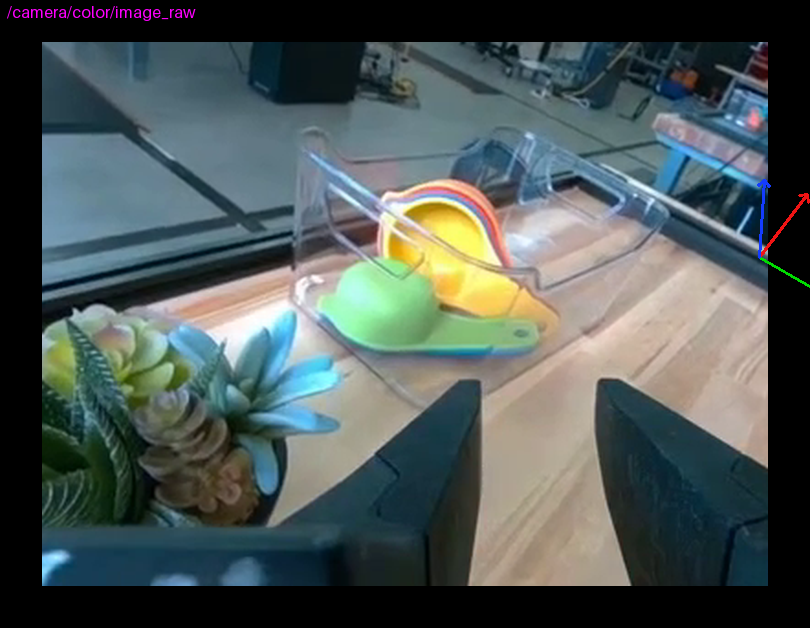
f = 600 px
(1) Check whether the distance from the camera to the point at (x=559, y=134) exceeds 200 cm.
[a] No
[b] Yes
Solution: b
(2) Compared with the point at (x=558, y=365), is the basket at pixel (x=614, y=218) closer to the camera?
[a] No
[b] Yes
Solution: a
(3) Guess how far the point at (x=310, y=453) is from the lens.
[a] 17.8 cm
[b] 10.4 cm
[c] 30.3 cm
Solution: c
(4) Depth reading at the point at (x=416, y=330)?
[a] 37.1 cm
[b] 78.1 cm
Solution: a
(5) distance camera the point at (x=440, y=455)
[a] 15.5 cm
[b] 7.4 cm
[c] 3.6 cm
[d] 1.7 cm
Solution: b
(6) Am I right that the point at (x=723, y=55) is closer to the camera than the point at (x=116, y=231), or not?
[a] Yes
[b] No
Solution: b
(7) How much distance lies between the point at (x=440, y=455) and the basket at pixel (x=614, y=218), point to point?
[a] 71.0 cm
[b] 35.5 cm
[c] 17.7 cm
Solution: a
